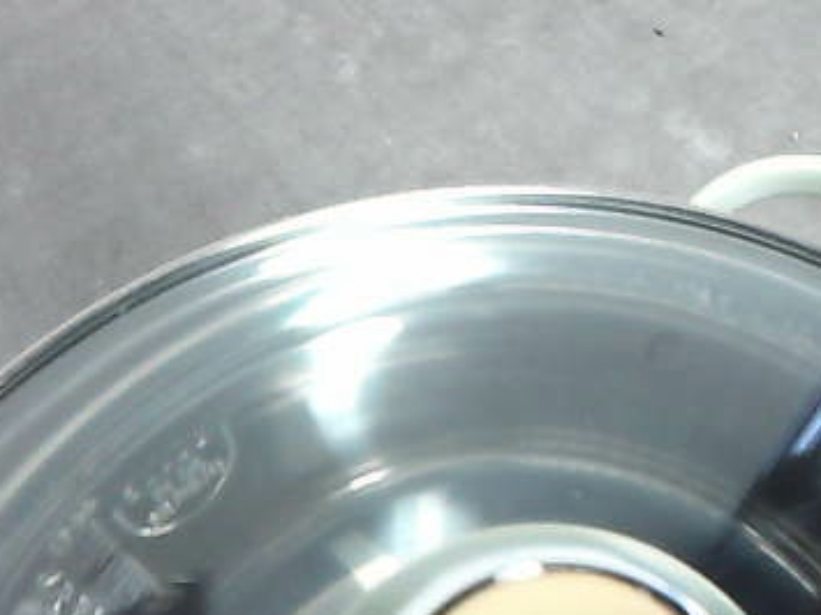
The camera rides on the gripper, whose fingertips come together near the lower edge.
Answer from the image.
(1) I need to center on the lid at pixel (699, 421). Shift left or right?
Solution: right
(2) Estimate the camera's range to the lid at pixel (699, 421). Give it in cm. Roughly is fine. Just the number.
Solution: 22
